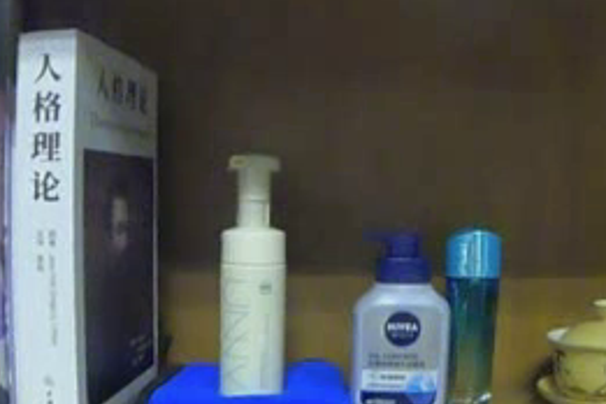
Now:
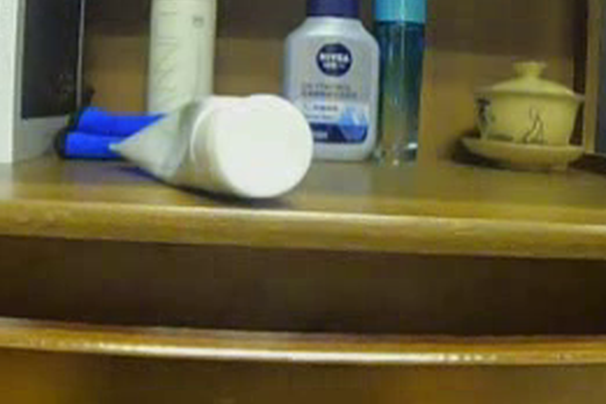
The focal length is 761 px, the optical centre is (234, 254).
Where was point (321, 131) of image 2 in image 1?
[387, 399]
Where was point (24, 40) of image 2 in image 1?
[87, 334]
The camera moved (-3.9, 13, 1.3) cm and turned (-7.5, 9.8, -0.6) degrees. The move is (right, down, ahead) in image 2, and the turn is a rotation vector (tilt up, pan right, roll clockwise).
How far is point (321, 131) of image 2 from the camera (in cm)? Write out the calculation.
Same point in image 1: (387, 399)
Lens distortion: too large to triangulate
Depth by eye ≈ 47.4 cm
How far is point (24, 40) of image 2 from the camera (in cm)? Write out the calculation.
Same point in image 1: (87, 334)
Lens distortion: too large to triangulate
Depth by eye ≈ 38.6 cm
